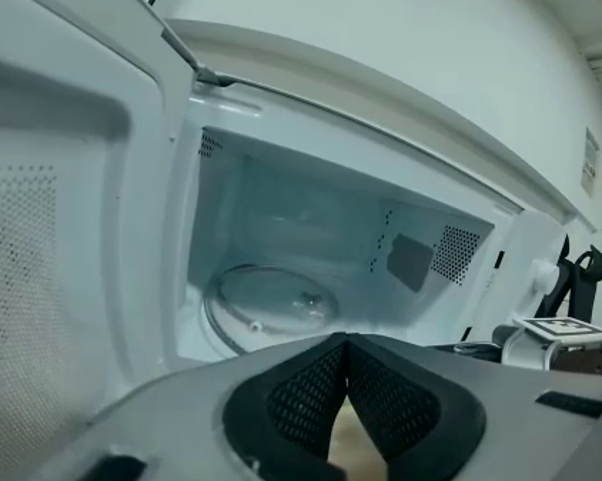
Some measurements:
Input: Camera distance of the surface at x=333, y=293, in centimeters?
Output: 35.6 centimeters
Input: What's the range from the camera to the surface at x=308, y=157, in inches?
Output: 5.4 inches
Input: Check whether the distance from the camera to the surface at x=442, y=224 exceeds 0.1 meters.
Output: yes
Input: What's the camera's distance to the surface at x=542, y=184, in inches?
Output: 33.0 inches
